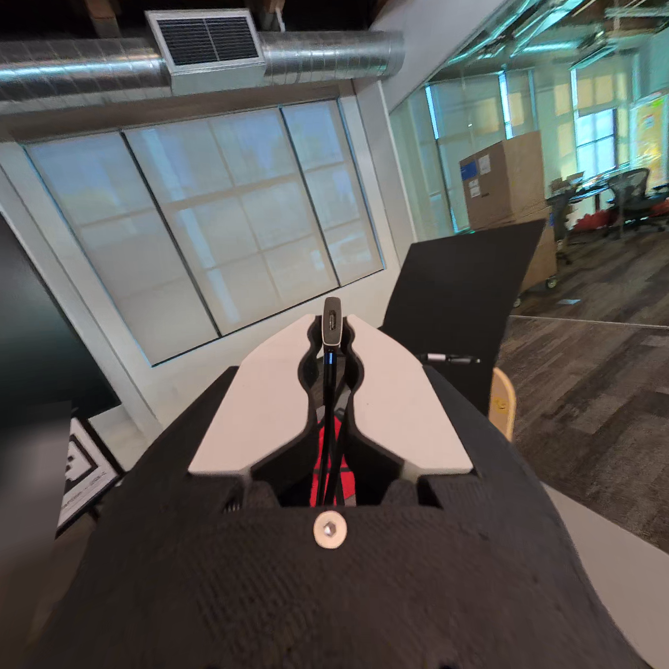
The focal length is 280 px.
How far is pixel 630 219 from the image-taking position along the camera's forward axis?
4221mm

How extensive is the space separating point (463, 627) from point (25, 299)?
5.959 feet

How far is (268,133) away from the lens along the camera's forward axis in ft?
9.830

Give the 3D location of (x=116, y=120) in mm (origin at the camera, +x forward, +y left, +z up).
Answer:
(2386, 1850, 1817)

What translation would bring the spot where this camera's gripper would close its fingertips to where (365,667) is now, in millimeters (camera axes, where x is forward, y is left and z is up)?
(-108, -5, -50)

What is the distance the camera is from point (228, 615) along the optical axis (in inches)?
1.61

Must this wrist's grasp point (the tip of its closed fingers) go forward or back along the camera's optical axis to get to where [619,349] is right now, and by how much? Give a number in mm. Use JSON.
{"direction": "forward", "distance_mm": 1783}

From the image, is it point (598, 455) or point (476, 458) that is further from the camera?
point (598, 455)

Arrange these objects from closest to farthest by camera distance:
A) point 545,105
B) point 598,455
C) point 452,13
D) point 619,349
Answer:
point 598,455 < point 619,349 < point 452,13 < point 545,105

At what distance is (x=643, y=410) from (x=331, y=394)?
2.080 metres

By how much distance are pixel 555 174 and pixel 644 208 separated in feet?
4.824

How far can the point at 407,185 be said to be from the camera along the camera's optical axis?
3.460 meters

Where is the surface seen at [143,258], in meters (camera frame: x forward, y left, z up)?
(2.676, 1.825, 0.722)

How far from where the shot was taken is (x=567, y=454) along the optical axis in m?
1.363

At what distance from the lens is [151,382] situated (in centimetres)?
276.6

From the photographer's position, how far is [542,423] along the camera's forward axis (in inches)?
62.00

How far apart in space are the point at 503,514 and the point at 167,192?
11.146ft

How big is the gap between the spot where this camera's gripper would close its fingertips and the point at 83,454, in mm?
1220

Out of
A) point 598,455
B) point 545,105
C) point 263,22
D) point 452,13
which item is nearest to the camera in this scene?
point 598,455

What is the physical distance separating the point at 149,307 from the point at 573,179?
6551 millimetres

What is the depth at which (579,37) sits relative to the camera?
374.7cm

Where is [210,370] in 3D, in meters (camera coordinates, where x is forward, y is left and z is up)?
(2.988, 1.315, -0.384)

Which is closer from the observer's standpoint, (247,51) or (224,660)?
(224,660)

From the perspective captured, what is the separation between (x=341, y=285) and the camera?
11.813 ft

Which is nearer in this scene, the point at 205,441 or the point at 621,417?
the point at 205,441

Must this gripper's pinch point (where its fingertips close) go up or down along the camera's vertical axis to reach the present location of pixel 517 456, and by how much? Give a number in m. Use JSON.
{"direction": "down", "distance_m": 0.036}
